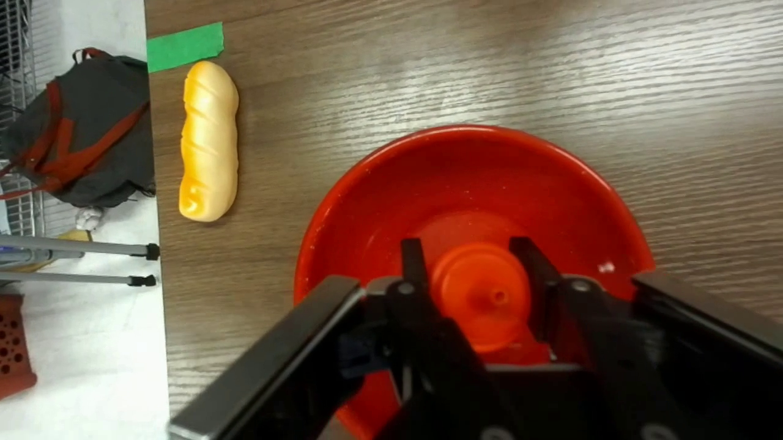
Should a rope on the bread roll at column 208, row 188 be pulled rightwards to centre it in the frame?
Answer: yes
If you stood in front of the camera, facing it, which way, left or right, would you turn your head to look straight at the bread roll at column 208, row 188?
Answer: right
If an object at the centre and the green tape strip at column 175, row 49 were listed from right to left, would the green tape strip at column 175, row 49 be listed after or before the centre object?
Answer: after
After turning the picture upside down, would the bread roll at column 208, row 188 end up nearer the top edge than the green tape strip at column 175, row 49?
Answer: yes
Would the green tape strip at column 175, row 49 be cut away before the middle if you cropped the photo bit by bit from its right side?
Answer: no
